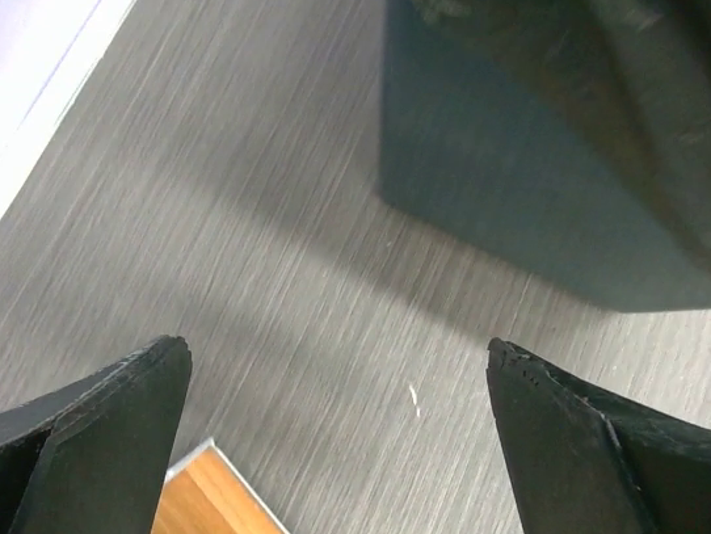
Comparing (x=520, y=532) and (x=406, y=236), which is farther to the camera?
(x=406, y=236)

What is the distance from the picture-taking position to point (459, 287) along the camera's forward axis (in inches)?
14.96

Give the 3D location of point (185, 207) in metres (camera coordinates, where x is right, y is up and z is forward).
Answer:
(-0.126, 0.044, 0.381)

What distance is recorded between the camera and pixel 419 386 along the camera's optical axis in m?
0.37

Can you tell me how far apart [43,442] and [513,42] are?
0.12m

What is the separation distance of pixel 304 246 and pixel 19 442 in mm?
318

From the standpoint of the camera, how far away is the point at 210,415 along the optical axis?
0.36 m

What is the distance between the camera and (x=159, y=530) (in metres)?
0.10

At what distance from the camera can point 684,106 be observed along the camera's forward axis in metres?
0.11

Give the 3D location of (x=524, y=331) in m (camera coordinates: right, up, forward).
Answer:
(0.123, -0.047, 0.377)

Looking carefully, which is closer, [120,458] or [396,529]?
[120,458]

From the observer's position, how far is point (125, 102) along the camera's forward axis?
392mm

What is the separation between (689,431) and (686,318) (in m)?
0.37

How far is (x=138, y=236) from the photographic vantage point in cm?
37.5

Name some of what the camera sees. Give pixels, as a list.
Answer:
- bin wall (507, 206)

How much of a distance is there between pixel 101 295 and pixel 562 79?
342mm

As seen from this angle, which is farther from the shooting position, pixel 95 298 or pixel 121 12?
pixel 121 12

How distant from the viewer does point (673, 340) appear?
381 millimetres
